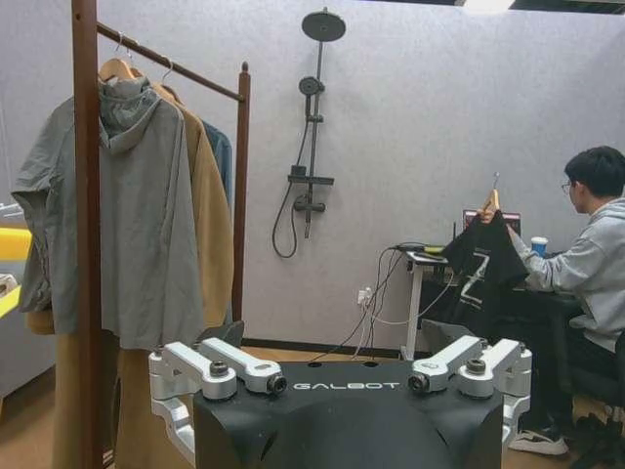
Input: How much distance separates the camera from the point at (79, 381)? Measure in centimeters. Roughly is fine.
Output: 106 centimeters
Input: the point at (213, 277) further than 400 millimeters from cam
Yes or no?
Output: yes
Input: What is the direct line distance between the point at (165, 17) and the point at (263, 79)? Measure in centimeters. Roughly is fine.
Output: 71 centimeters
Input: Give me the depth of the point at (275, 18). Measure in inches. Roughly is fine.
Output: 92 inches
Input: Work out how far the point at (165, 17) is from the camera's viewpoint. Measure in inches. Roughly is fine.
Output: 93 inches
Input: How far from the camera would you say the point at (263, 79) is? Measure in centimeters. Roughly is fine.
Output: 238 centimeters
